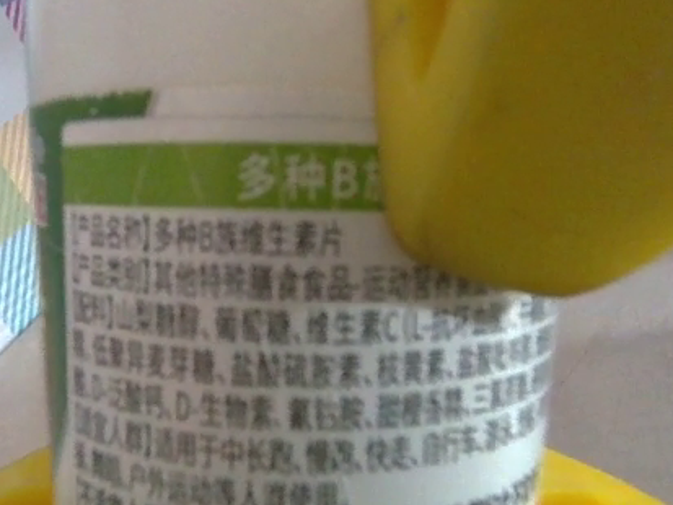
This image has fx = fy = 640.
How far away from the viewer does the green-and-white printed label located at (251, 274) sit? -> I'd estimate 4.3 cm.
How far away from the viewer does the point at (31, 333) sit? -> I'd estimate 58.3 cm.
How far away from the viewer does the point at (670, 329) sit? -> I'd estimate 38.6 cm.
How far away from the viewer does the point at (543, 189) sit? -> I'd estimate 3.7 cm.
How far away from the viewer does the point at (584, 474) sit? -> I'd estimate 7.6 cm.
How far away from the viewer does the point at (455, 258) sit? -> I'd estimate 4.3 cm.
